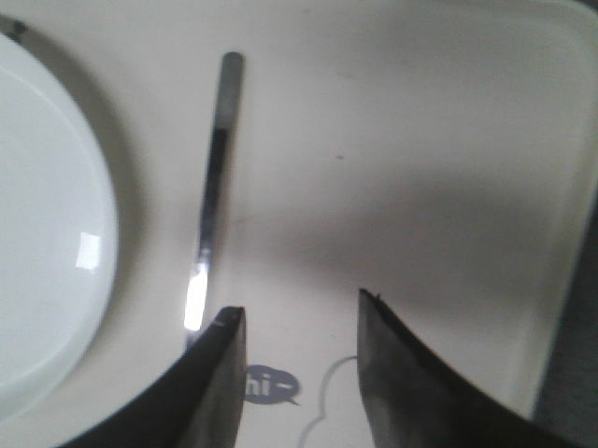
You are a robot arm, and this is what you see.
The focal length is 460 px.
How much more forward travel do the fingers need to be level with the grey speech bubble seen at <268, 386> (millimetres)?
70
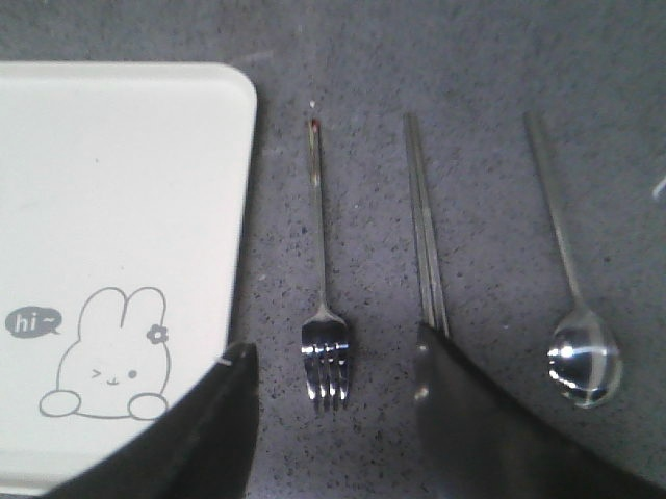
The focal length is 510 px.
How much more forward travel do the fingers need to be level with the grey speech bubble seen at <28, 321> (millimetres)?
154
